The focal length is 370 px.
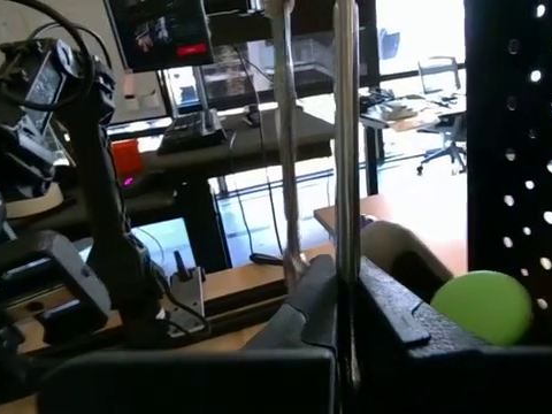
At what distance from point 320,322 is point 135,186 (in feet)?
2.866

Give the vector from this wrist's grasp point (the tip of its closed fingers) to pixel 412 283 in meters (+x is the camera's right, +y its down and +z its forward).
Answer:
(0.029, 0.008, 0.022)

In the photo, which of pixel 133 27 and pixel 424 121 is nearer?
pixel 133 27

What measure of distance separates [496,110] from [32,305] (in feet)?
0.748

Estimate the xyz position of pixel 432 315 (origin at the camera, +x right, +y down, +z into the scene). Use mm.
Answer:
(29, 20, 67)

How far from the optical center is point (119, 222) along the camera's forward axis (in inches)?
19.72

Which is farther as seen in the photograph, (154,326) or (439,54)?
(439,54)

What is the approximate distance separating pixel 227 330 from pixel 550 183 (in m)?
0.500

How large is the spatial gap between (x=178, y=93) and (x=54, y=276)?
2732 millimetres

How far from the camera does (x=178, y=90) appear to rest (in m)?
2.692

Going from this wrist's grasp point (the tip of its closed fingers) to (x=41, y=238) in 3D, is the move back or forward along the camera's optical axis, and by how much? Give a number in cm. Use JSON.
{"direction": "forward", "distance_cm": 5.4}

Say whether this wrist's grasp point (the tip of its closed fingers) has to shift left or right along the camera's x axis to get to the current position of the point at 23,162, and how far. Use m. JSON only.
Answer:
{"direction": "left", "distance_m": 0.202}

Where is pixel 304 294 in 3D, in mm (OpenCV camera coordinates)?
(6, 19, 79)

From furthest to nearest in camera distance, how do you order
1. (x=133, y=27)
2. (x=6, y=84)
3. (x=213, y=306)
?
(x=133, y=27) > (x=213, y=306) > (x=6, y=84)

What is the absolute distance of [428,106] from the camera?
2125 millimetres

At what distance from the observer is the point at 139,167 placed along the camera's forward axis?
1.052 m

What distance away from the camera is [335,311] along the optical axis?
0.072 meters

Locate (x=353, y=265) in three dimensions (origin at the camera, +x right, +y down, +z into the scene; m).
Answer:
(0.019, 0.014, 0.092)

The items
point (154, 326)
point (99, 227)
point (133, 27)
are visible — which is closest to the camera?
point (99, 227)

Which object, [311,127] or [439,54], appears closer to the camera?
[311,127]

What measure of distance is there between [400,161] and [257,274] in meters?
2.859

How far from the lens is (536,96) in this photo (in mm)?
148

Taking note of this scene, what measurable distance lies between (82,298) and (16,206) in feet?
2.606

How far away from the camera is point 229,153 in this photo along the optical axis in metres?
0.834

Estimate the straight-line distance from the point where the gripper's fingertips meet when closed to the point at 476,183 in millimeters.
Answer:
127

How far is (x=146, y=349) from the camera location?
1.806ft

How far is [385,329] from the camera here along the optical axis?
0.064 meters
